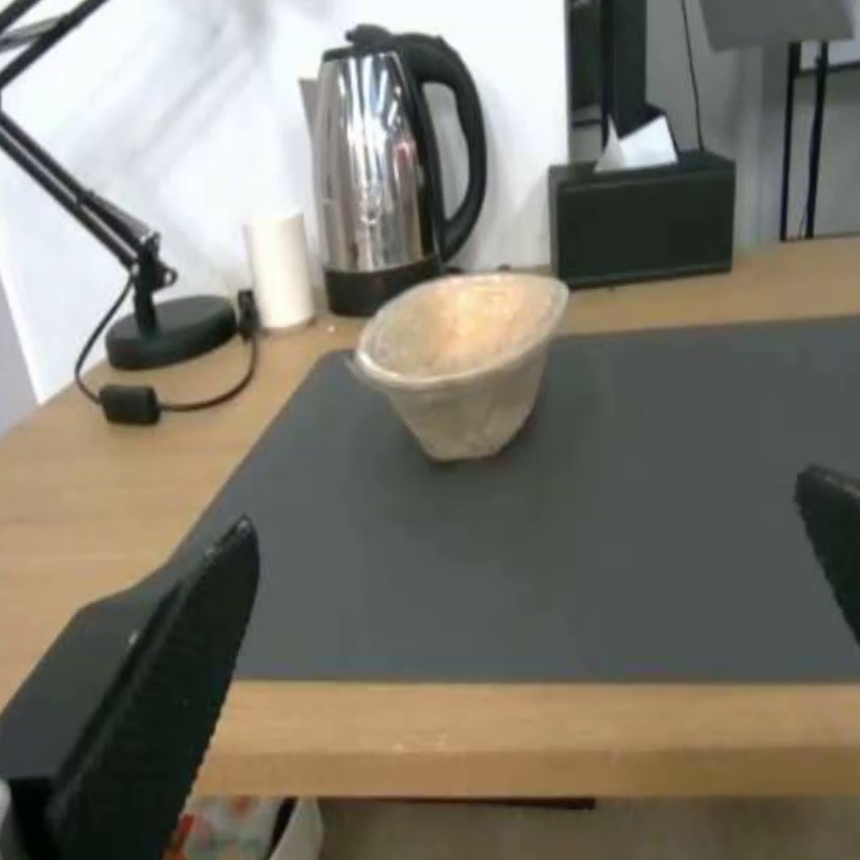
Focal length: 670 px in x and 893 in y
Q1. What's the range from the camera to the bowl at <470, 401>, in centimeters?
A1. ~41.4 cm.

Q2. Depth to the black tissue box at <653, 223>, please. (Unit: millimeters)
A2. ~758 mm.

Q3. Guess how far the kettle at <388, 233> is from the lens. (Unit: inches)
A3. ~29.8 in.

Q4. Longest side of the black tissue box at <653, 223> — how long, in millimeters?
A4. ~203 mm.

